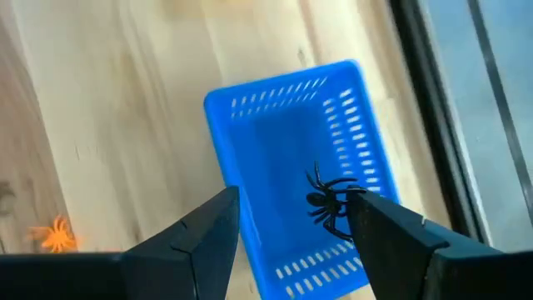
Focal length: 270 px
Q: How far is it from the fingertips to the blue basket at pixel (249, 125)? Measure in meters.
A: 0.130
